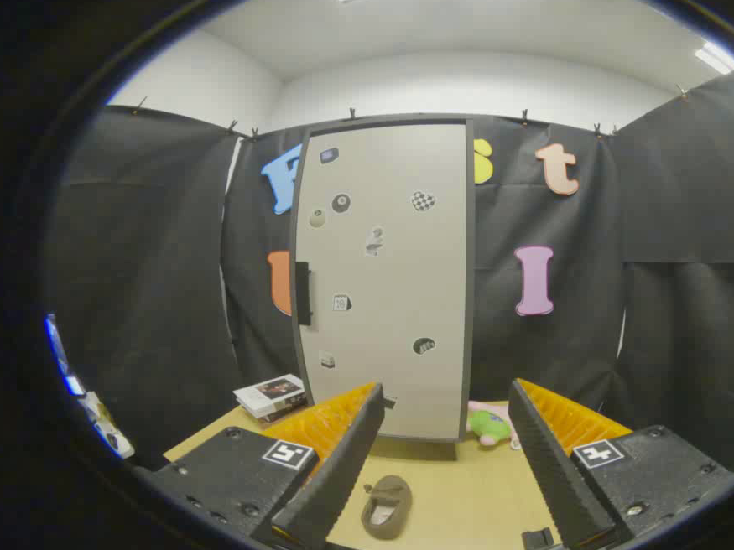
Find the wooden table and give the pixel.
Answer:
(475, 511)

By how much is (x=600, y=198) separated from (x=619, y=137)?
0.417 meters

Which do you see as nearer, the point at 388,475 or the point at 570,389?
the point at 388,475

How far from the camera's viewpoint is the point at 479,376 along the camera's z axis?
102.6 cm

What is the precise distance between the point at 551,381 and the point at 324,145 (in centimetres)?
133.0

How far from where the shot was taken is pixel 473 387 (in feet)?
3.397

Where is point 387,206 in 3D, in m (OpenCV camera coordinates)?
(0.035, -0.156, 0.535)

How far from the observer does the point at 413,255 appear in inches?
20.55

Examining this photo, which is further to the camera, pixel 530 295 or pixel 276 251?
pixel 276 251

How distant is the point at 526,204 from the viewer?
37.20 inches

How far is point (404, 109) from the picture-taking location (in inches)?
44.64

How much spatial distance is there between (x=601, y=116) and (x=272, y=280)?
75.18 inches

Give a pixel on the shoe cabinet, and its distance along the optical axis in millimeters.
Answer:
(387, 277), 542 millimeters

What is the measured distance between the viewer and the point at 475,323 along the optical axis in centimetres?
102.3

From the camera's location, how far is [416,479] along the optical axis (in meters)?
0.488

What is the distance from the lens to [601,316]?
0.851m

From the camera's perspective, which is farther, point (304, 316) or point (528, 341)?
point (528, 341)

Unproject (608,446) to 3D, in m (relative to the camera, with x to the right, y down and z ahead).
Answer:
(0.073, 0.066, 0.045)

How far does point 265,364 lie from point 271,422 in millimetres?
488
